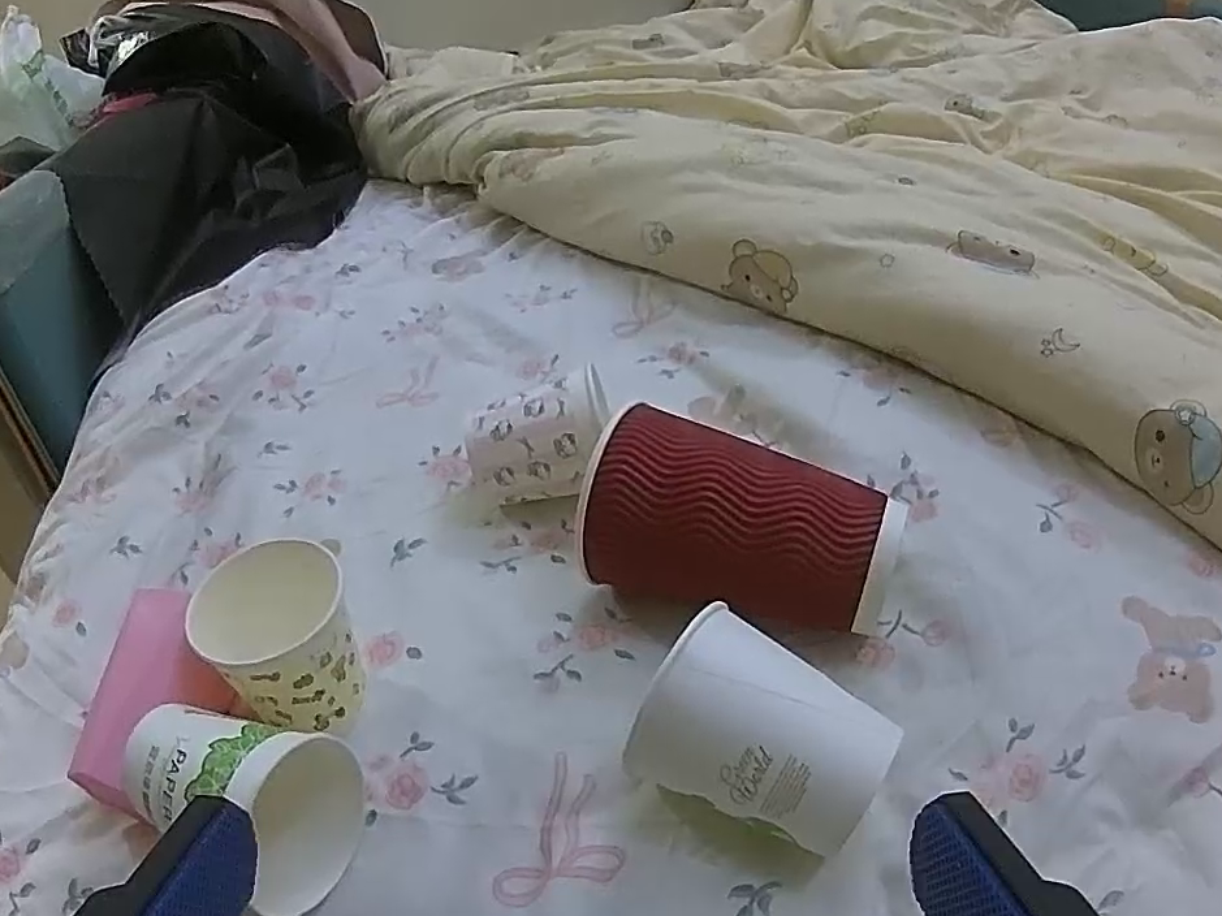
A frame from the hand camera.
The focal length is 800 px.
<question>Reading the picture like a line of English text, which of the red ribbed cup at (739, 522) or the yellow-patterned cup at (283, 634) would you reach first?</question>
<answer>The yellow-patterned cup</answer>
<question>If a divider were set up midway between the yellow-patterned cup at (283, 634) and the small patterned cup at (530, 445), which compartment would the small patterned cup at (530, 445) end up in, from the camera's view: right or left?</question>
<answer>Right</answer>
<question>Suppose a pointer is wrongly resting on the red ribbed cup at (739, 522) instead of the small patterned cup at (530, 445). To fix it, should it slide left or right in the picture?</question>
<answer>Left</answer>
